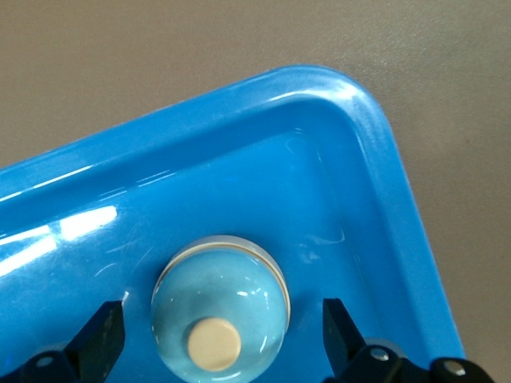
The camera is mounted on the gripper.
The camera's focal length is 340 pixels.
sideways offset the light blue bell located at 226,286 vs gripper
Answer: Right: 0.3cm
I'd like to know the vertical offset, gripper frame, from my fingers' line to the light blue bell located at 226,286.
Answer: Up: 2.1cm
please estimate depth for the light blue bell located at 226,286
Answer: About 13.6cm
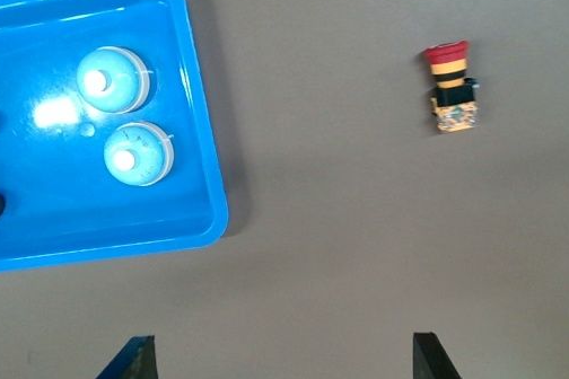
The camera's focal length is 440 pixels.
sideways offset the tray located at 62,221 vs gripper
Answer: Left: 26.0cm
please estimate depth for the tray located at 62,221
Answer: About 47.4cm
